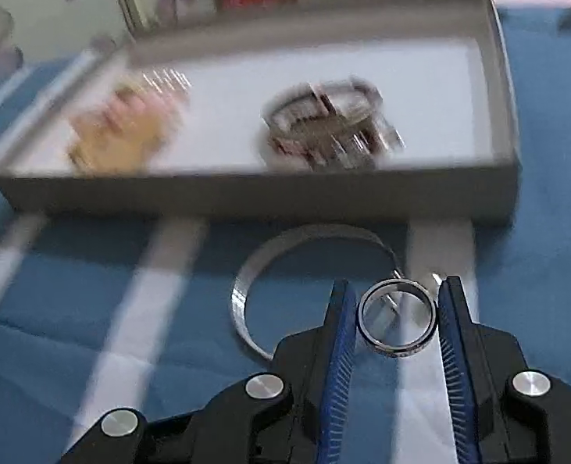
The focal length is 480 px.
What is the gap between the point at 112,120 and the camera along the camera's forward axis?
27.8 cm

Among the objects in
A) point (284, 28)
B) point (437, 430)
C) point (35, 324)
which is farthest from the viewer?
point (284, 28)

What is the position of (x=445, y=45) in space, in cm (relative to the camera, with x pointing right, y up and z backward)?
(11.2, 13.4, -31.4)

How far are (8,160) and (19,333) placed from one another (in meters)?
0.137

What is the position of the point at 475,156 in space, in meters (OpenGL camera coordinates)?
(0.095, 0.038, -0.228)

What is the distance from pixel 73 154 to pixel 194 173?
0.120 m

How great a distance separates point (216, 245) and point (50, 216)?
139 millimetres

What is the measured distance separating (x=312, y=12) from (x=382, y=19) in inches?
2.26

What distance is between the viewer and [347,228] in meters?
0.219

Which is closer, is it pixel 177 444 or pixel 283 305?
pixel 177 444

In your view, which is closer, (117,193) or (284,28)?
(117,193)

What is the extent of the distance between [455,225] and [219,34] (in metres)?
0.282

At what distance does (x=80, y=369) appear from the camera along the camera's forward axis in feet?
0.674

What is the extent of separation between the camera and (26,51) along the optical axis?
44.95 inches

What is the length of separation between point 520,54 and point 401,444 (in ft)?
0.894

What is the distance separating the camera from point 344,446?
0.153 metres

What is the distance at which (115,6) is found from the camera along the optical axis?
1474 millimetres

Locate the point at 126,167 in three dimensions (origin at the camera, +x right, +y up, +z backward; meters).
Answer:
(-0.100, 0.037, -0.287)

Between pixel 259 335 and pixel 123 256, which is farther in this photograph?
pixel 123 256

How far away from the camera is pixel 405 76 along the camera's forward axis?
298mm

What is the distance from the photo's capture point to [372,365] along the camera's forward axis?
0.171 metres

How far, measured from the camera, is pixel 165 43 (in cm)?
41.0

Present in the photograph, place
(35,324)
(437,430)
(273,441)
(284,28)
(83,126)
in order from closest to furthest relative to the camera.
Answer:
(273,441), (437,430), (35,324), (83,126), (284,28)
